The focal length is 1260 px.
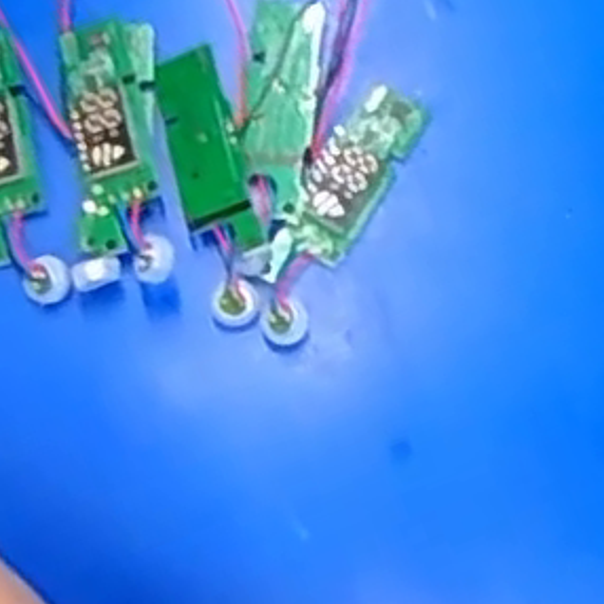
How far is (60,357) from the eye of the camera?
0.226 meters

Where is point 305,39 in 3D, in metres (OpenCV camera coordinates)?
(0.001, -0.048, 0.233)

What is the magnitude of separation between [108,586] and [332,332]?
6.0cm

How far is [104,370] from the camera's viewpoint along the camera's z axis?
22.7 cm

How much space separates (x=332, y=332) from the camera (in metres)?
0.232

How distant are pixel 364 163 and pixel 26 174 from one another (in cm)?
5.9

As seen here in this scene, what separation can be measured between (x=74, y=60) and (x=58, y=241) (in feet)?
0.107

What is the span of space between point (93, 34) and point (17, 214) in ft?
0.115

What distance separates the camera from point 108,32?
0.230m

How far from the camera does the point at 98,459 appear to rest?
227 mm

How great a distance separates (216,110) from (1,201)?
40mm

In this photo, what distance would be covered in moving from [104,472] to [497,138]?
0.310 feet

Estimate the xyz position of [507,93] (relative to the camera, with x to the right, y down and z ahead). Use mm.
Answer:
(39, -39, 237)

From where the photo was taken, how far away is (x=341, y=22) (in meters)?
0.234

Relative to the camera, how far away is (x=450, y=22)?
0.772 ft

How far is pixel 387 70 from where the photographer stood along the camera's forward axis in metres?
0.231

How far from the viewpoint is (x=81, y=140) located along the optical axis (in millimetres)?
223

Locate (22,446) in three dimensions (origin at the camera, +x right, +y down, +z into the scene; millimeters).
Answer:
(-48, 25, 225)
